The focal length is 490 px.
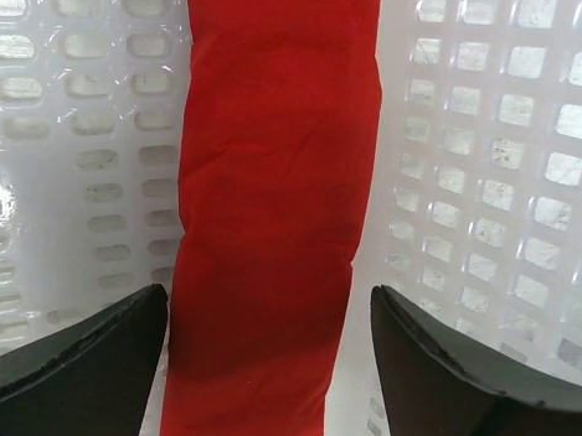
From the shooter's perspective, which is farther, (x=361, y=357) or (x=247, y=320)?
(x=361, y=357)

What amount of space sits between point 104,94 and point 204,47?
0.036 m

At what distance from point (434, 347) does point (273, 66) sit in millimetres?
69

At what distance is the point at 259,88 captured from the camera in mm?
111

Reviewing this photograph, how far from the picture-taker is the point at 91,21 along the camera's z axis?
4.79 inches

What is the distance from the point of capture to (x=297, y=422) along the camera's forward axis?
145mm

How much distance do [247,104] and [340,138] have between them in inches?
0.93

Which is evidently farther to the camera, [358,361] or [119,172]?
[358,361]

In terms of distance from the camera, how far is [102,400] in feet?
0.329

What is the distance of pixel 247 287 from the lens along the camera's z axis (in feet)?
0.404

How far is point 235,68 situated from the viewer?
0.361 feet

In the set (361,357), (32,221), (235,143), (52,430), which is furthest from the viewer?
(361,357)

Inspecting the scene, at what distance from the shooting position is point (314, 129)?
0.115 m

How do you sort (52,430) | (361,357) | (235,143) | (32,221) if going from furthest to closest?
(361,357) > (32,221) > (235,143) > (52,430)

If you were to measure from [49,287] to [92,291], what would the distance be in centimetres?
1.2

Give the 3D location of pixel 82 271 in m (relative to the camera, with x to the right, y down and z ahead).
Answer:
(-0.063, 0.016, 0.146)

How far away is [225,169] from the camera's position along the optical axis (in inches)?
4.48

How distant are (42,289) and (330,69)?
0.105 m

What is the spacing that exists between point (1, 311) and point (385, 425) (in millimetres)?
162

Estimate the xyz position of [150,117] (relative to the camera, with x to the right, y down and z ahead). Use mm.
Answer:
(-39, -28, 135)

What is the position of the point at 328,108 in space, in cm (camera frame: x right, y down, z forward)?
(0.9, -2.5, 11.5)

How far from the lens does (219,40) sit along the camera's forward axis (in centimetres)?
10.8

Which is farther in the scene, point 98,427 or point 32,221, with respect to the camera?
point 32,221
